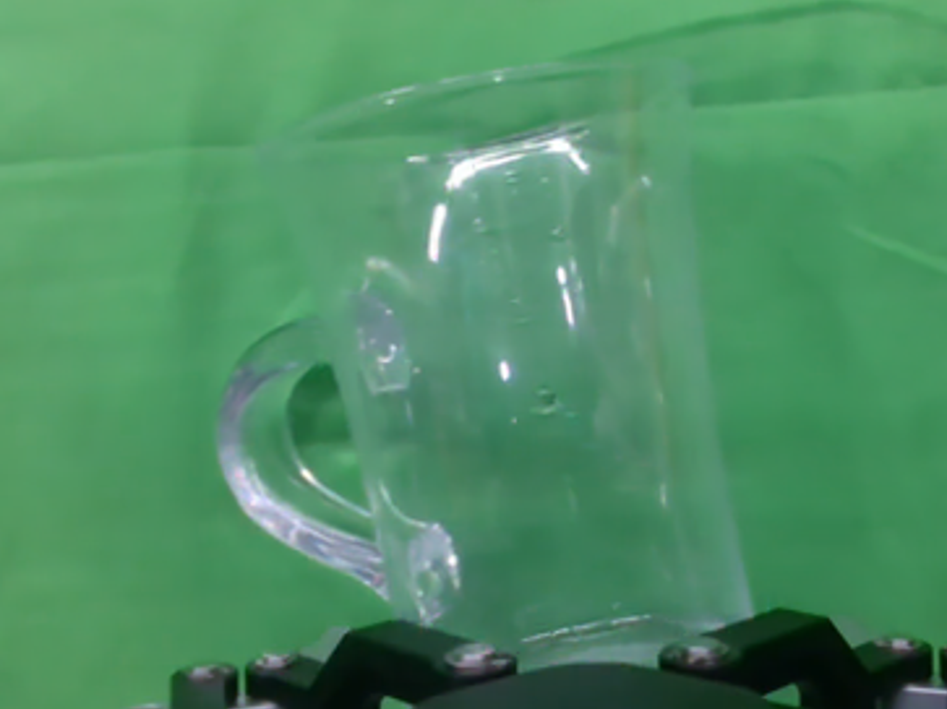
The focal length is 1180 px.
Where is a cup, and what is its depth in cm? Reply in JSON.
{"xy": [510, 496], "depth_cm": 24.2}
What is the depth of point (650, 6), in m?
0.278
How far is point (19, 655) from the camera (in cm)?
28.2
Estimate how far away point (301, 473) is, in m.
0.259
